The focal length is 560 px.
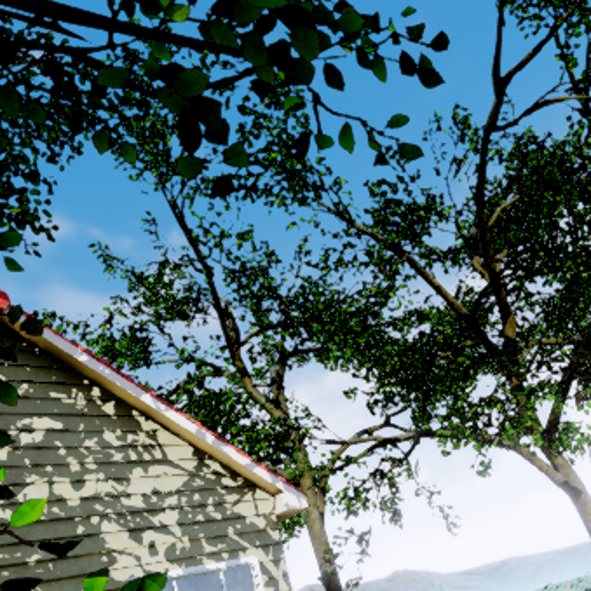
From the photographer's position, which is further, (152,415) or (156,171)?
(156,171)

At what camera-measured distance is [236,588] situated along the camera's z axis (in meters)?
7.93

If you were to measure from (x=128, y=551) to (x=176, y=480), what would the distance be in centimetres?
129

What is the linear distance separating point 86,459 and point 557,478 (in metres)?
15.3

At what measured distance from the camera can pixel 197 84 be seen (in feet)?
5.50

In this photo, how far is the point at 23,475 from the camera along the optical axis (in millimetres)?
7375

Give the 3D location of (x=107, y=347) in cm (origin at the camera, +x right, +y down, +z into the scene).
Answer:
(-1109, 346, 3461)

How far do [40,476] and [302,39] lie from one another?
750 cm

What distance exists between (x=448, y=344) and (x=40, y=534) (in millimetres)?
18602

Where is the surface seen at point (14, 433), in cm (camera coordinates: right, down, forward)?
(-370, 190, 765)

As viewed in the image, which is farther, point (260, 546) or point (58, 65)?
point (260, 546)

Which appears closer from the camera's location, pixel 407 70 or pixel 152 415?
pixel 407 70

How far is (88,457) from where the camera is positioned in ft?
26.1

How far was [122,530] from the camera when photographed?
758cm

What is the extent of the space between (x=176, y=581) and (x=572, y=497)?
14574 mm

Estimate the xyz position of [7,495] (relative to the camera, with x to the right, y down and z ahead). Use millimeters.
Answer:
(-1354, 972, 2681)

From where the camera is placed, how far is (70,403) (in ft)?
27.2

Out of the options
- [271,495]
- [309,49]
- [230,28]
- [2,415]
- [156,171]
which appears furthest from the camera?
[156,171]

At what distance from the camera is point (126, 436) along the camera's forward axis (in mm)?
8441

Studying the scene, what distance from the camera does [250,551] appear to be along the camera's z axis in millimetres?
8351

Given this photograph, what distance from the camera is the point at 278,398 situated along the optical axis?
3217 centimetres

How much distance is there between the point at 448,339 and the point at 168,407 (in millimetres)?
17220

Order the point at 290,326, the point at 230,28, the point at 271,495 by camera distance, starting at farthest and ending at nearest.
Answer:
the point at 290,326 > the point at 271,495 > the point at 230,28
